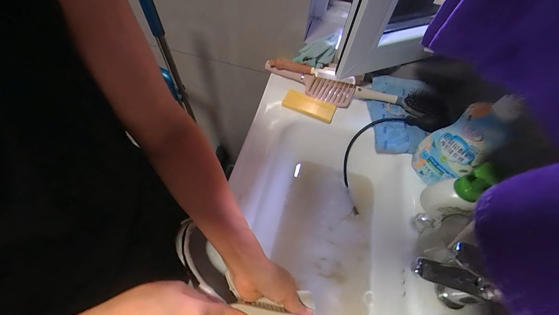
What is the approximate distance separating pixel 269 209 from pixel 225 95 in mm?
595

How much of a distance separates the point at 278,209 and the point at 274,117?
254mm

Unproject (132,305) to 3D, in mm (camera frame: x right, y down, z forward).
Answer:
(-149, 150, 242)

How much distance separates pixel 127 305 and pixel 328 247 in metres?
0.413

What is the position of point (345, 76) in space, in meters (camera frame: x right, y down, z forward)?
(0.184, -0.227, 0.667)

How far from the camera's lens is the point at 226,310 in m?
0.294

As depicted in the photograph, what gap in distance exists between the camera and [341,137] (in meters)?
0.650

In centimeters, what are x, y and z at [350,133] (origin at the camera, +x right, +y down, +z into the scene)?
(19.3, -6.6, 64.6)

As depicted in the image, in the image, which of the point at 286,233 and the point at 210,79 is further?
the point at 210,79

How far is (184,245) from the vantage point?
1.072ft

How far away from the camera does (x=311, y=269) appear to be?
53.1 centimetres

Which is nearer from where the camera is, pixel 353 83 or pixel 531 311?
pixel 531 311

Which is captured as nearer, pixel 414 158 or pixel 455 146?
pixel 455 146

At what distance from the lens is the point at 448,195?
1.472ft

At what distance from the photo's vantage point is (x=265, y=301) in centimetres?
32.8

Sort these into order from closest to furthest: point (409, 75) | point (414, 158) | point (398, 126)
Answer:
point (414, 158) < point (398, 126) < point (409, 75)

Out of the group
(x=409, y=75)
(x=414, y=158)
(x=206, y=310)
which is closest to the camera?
(x=206, y=310)

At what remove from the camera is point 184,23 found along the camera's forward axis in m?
0.712

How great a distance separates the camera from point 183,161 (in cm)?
28.0

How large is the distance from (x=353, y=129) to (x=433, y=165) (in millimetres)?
209

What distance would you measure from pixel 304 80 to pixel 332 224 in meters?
0.413

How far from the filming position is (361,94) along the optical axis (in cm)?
68.0

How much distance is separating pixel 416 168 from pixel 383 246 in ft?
0.636
